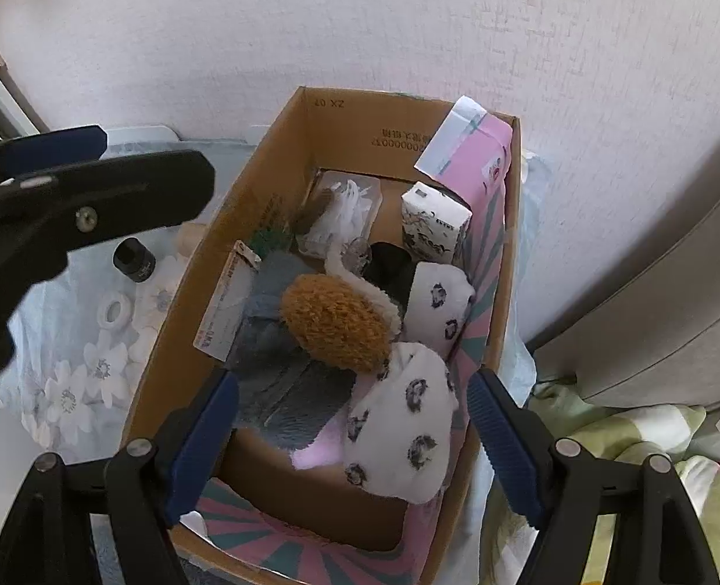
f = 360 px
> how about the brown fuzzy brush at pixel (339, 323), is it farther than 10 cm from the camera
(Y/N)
Y
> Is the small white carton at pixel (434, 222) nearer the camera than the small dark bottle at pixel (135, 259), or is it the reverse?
The small white carton
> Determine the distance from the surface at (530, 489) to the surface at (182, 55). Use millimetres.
418 mm
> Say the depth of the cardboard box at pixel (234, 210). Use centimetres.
22.7 cm
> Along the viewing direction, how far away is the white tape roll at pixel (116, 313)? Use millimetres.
314 mm
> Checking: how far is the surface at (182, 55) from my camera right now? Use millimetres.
274 mm
